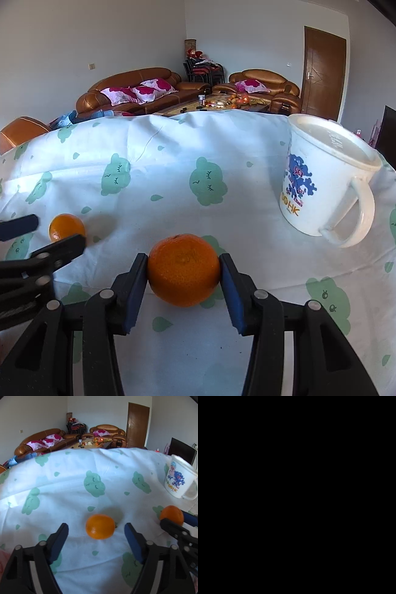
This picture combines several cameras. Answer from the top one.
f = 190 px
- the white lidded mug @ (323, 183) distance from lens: 12 cm
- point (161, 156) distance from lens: 23 cm
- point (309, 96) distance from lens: 286 cm
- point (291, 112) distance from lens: 244 cm
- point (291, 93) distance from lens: 263 cm
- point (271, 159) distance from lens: 22 cm
